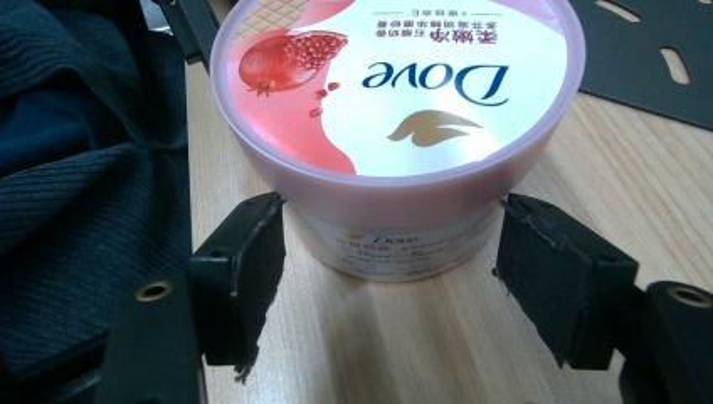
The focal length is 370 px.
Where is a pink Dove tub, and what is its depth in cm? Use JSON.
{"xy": [394, 101], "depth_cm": 7.5}
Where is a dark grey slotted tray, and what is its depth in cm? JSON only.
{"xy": [628, 74], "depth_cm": 17.1}
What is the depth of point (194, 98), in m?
0.192
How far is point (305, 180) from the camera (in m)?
0.071
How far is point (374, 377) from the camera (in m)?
0.119
